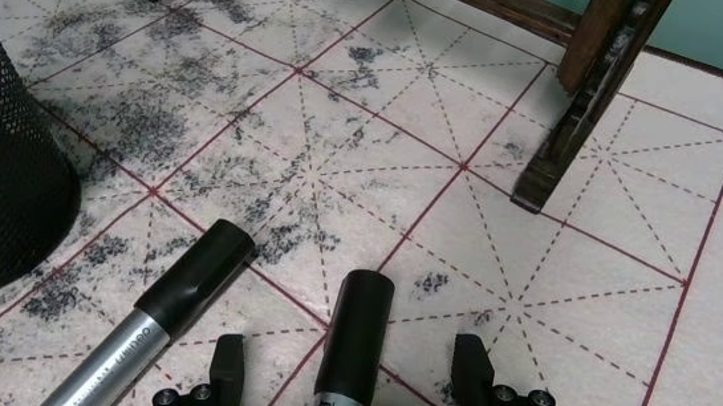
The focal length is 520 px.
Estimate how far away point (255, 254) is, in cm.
21.3
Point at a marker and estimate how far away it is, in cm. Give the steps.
Position in the image: (173, 304)
Edge pixels: (86, 358), (122, 393)
Apparent size = sqrt((122 - 86)**2 + (393 - 358)**2) = 50 px
Actual size ~ 1.6 cm
Depth = focal length * actual size / apparent size = 520 * 1.6 / 50 = 16.6 cm
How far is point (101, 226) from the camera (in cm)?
21.9
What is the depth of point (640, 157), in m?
0.25
